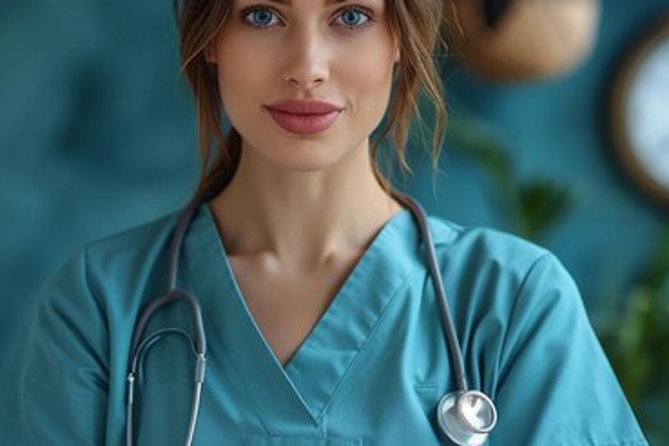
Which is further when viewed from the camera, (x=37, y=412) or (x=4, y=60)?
(x=4, y=60)

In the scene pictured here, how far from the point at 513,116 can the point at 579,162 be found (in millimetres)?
180

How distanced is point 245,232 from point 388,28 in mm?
280

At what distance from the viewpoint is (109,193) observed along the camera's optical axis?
3375mm

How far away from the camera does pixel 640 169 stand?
3.28 metres

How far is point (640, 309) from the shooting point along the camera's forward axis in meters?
2.94

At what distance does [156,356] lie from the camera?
1447mm

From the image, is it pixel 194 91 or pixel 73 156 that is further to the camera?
pixel 73 156

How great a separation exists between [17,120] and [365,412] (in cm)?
215

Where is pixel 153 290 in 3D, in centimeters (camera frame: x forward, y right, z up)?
(150, -19, -7)

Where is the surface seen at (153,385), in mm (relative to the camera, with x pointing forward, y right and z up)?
(1433, -177, -158)

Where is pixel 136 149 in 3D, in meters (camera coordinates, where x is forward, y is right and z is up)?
(3.37, -0.45, 0.17)

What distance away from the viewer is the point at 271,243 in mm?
1531

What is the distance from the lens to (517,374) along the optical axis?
1418 millimetres

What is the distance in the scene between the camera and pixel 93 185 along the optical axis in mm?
3374

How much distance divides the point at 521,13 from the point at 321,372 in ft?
5.58

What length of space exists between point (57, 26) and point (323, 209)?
2.00 metres

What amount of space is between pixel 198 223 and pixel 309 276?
0.13m

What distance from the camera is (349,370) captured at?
1.43m

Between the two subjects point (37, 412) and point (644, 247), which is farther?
point (644, 247)

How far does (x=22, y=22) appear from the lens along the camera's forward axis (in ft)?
11.0
